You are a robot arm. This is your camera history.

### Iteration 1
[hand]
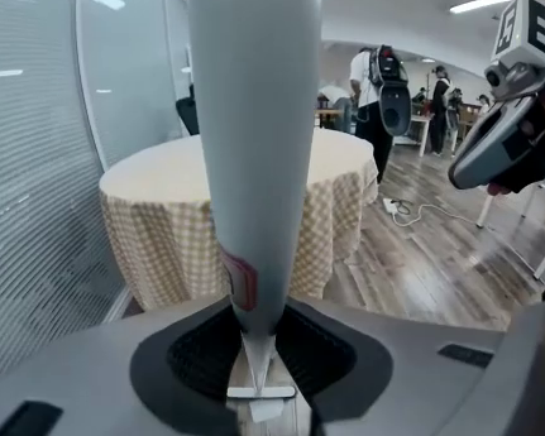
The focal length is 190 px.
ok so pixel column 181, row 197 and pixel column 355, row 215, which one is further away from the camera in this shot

Pixel column 355, row 215 lies farther out.

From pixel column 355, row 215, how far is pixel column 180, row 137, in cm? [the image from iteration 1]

Roughly 177.3 cm.


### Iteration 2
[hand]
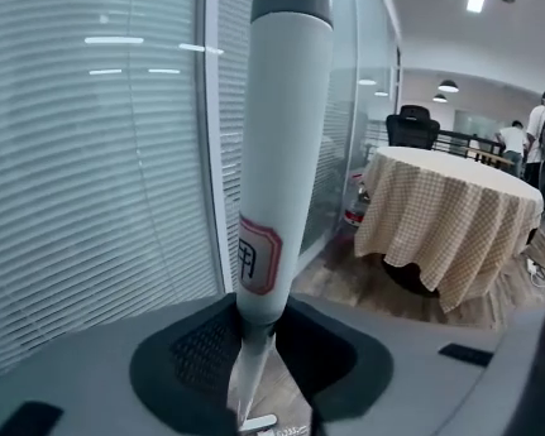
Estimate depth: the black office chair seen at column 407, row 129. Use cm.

Somewhere near 154.4 cm.

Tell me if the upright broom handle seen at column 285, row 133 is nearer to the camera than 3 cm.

No.

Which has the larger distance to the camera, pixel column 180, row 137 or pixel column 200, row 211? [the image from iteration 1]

Pixel column 180, row 137, I'd say.

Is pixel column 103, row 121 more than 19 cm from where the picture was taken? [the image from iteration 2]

Yes.


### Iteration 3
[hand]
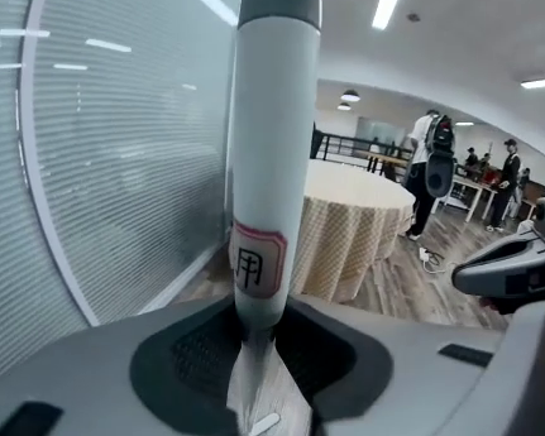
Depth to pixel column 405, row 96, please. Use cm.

342.9 cm or so.

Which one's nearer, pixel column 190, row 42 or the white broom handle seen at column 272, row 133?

That would be the white broom handle seen at column 272, row 133.

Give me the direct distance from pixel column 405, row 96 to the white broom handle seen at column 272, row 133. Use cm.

Around 530.3 cm, point to point.

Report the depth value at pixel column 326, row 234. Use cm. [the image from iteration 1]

Maybe 40.0 cm.

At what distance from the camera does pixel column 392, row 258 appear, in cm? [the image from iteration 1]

Maybe 114.9 cm.

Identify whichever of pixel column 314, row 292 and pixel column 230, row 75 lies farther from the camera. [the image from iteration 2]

Pixel column 314, row 292 is farther.

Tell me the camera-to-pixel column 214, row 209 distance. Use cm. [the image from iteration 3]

It's 135.3 cm away.

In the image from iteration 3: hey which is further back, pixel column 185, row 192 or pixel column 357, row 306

Pixel column 357, row 306 is the more distant one.

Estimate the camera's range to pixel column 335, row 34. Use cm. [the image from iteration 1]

About 284.3 cm.

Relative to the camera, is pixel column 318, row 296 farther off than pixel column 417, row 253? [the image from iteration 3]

No.

